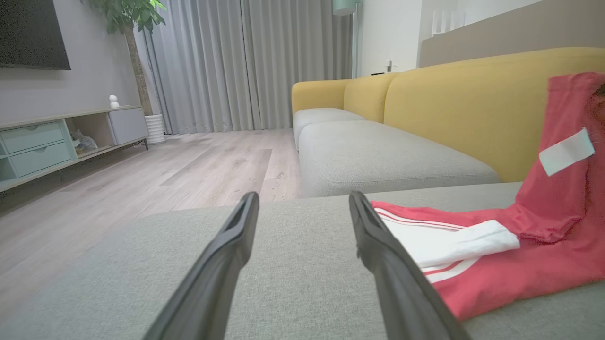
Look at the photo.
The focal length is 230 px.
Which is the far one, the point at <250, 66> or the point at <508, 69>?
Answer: the point at <250, 66>
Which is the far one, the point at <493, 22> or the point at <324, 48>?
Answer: the point at <324, 48>
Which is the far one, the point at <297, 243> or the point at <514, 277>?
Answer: the point at <297, 243>
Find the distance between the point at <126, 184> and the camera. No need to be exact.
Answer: 63 inches
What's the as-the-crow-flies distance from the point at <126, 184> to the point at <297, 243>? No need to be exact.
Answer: 71 inches
